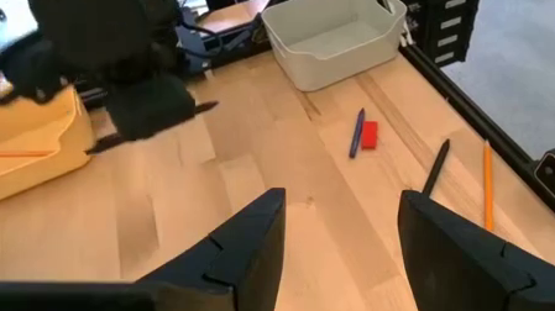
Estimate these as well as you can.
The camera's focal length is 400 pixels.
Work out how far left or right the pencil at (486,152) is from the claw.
right by 0.214 metres
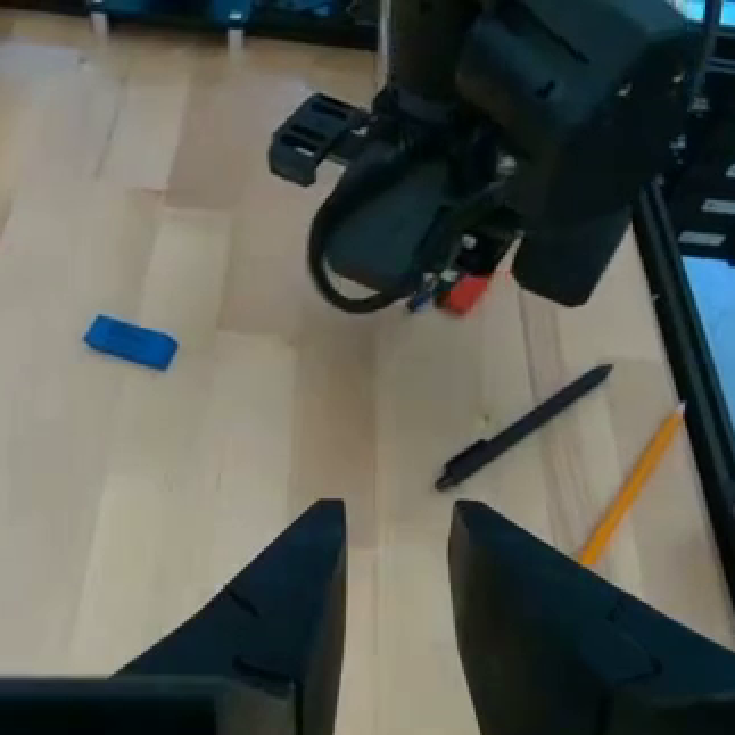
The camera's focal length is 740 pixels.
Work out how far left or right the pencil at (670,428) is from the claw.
right by 0.190 metres
